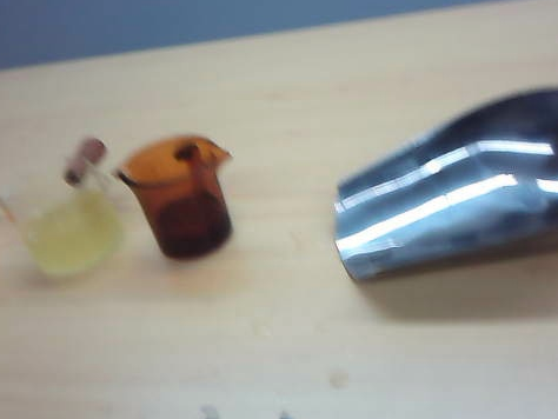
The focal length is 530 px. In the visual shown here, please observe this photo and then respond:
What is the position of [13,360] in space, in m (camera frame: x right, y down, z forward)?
(-0.144, 0.082, 0.297)

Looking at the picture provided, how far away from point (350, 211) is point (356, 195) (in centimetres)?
1.1

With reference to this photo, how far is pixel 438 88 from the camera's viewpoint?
466 millimetres

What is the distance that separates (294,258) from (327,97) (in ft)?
0.739

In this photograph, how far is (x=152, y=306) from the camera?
1.020ft

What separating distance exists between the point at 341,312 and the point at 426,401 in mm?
66

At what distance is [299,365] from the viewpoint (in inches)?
10.00

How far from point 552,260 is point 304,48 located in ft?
1.359

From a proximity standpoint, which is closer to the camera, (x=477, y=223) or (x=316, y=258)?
(x=477, y=223)

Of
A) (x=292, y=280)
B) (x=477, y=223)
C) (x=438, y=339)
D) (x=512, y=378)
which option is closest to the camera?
(x=512, y=378)

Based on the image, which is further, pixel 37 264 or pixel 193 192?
pixel 37 264

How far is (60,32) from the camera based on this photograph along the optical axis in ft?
2.401

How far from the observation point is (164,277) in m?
0.330

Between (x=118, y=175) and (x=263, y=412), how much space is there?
0.537ft

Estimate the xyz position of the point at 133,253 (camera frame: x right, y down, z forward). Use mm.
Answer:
(-96, 29, 357)

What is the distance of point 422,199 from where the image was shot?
0.981 feet

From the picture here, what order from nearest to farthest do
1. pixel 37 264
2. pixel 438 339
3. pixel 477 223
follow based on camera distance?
pixel 438 339 → pixel 477 223 → pixel 37 264

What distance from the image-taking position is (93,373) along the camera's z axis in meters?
0.277

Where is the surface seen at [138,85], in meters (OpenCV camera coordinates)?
(-0.161, -0.142, 0.625)

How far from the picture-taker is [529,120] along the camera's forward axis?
0.307 metres

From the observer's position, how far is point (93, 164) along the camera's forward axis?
39.7 cm

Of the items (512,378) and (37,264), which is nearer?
(512,378)

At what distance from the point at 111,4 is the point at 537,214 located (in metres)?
0.612
